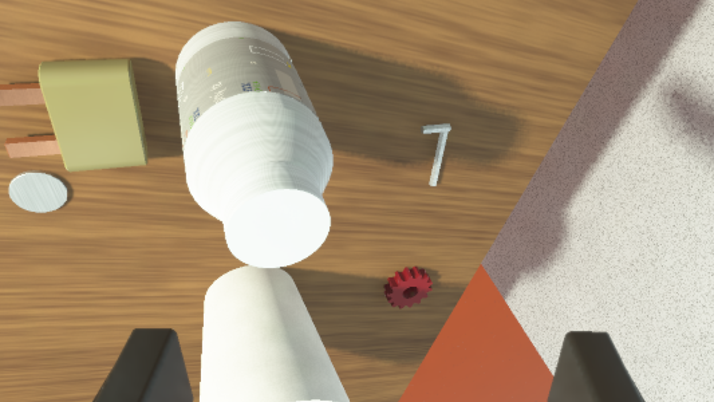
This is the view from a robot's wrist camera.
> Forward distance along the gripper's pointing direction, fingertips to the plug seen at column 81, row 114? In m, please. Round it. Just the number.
0.12
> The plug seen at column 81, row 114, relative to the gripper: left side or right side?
left
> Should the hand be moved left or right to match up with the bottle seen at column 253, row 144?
left
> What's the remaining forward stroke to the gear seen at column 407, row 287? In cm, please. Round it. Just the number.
20
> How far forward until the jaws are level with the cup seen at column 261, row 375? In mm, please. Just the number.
97
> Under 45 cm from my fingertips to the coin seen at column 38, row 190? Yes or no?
Yes
